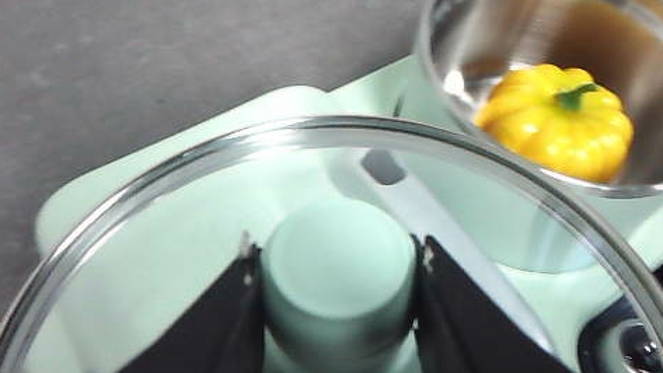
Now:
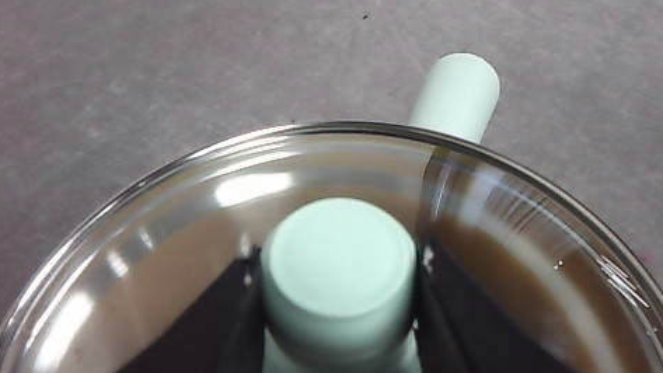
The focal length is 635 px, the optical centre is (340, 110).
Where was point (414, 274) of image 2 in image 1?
on the gripper
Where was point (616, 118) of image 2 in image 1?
out of view
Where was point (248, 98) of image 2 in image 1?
out of view
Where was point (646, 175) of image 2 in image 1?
out of view
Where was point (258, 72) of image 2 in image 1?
out of view
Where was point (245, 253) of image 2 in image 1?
moved
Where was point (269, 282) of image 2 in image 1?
on the gripper
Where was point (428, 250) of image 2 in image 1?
on the gripper
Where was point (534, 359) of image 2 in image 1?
on the gripper
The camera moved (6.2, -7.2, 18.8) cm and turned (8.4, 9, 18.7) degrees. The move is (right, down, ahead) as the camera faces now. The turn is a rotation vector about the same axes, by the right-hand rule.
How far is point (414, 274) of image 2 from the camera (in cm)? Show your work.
Same point in image 1: it moves with the camera, so can't triangulate
Estimated depth ≈ 10.9 cm
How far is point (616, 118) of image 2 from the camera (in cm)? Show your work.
Same point in image 1: out of view, so can't triangulate
Estimated depth ≈ 41.8 cm
